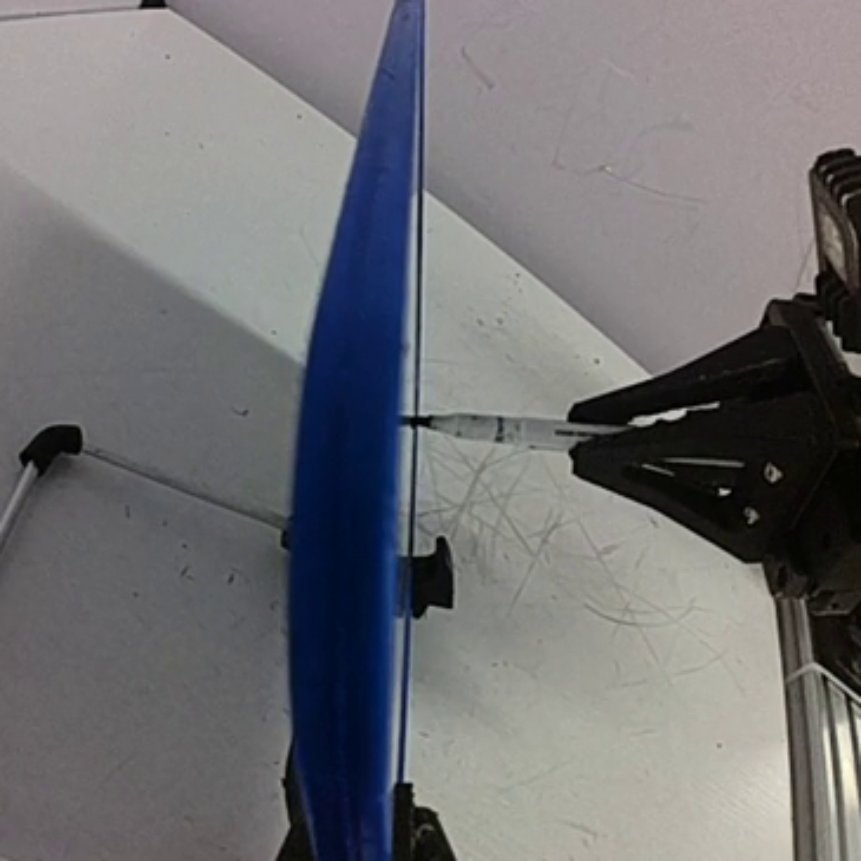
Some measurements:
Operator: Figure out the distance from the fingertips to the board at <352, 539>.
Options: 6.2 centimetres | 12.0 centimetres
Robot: 6.2 centimetres
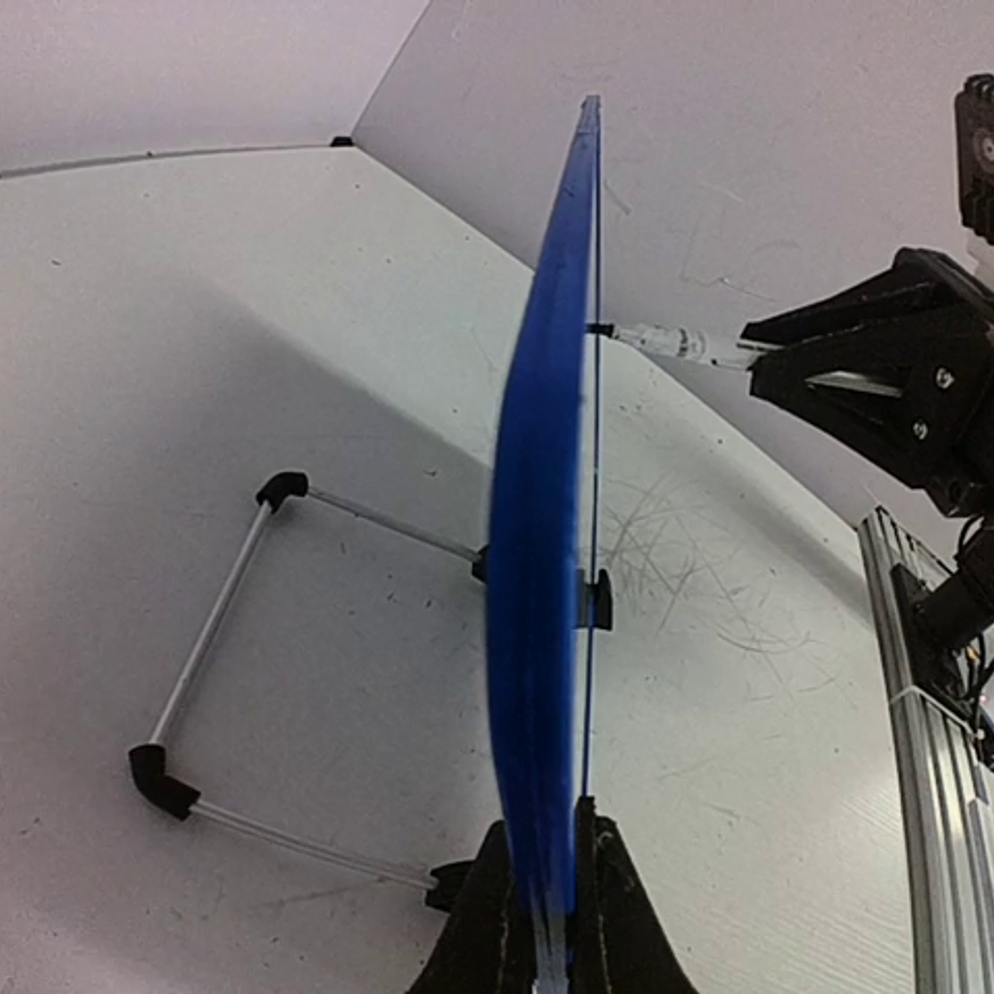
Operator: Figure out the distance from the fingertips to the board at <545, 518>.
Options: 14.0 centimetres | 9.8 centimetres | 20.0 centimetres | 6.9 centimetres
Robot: 6.9 centimetres
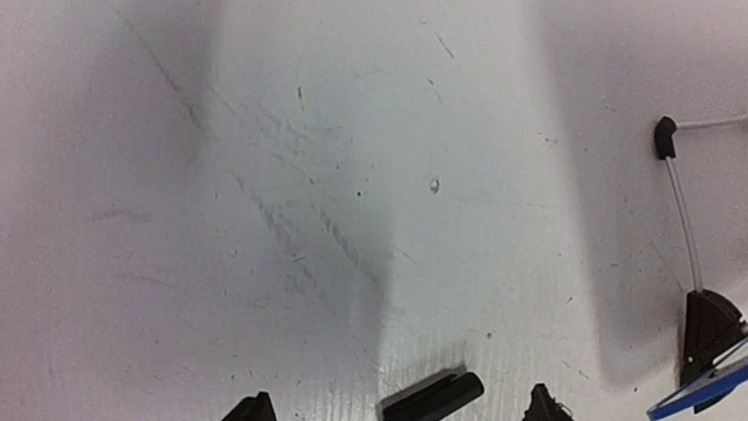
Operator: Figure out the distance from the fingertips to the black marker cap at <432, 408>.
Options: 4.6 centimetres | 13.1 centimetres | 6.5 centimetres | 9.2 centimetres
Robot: 6.5 centimetres
